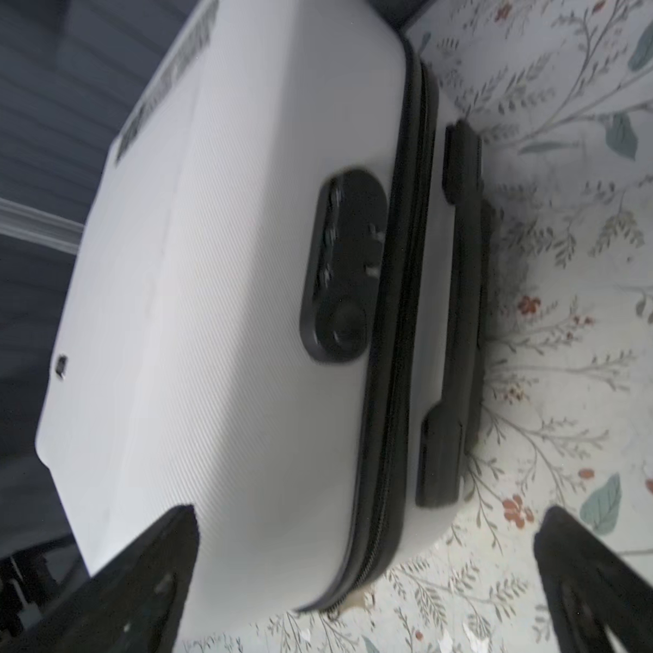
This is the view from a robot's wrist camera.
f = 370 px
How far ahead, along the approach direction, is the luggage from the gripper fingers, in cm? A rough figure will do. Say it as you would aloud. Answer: Six centimetres
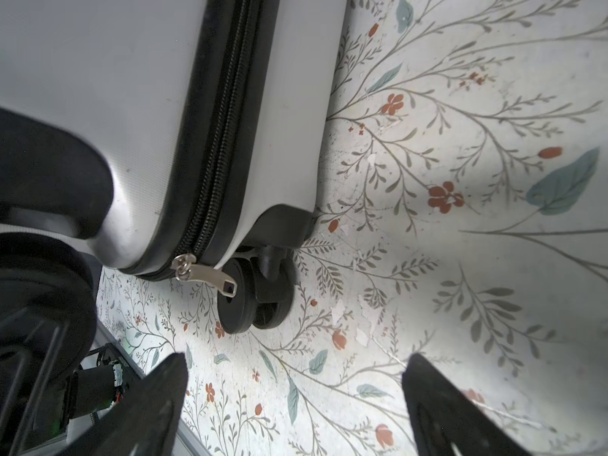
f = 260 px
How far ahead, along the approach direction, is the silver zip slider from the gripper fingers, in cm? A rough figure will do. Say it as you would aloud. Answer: Five centimetres
